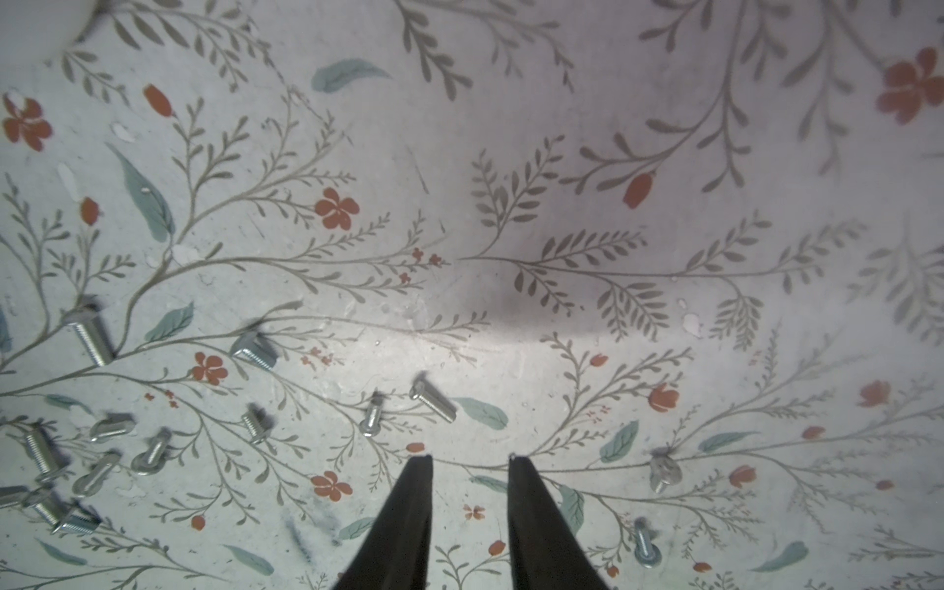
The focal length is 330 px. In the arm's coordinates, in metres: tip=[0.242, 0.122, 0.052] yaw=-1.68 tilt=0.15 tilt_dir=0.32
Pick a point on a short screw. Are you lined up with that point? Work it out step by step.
Short screw: at (250, 349)
Spot straight below the gripper: (476, 384)
Gap right in the image ≈ -0.087 m
Gap up in the image ≈ 0.017 m
Image right, in the arm's axes = (cos(yaw), sin(yaw)) = (cos(-1.68), sin(-1.68)) = (-0.109, -0.994)
Image up, in the arm's axes = (-sin(yaw), cos(yaw)) = (0.994, -0.109)
Move = gap right · image right + gap up · image up = -0.087 · (-0.109, -0.994) + 0.017 · (0.994, -0.109) = (0.026, 0.085) m
Target = tip + move = (0.242, 0.122) + (0.026, 0.085) = (0.268, 0.207) m
Length of the move = √(0.026² + 0.085²) = 0.089 m
Lined up (within 0.02 m)? 0.089 ≥ 0.02, so no
